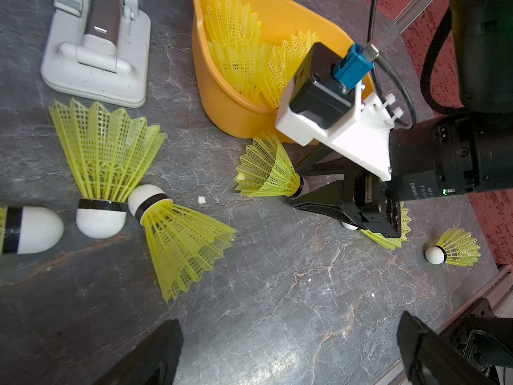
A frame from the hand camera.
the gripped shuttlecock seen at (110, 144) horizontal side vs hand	Left
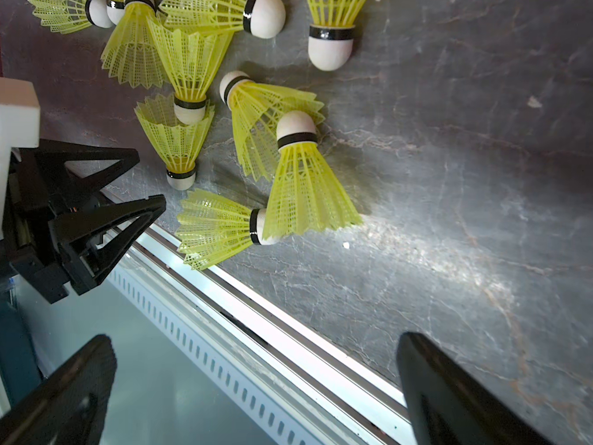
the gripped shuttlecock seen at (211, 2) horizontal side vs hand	Left
